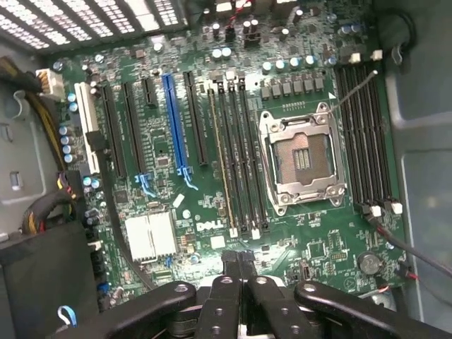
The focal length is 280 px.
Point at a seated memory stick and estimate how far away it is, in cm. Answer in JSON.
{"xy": [222, 163], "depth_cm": 26.9}
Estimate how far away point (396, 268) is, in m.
0.28
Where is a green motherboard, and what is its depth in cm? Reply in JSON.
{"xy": [176, 205], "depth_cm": 27.6}
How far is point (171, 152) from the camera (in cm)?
27.3
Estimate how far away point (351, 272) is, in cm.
27.8
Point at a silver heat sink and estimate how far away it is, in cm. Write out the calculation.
Location: (151, 236)
Edge pixels: (128, 240), (174, 230)
Apparent size = sqrt((174 - 128)^2 + (240 - 230)^2) = 47 px
Real size: about 4.5 cm
Distance = focal length * real size / apparent size = 280 * 4.5 / 47 = 26.8 cm
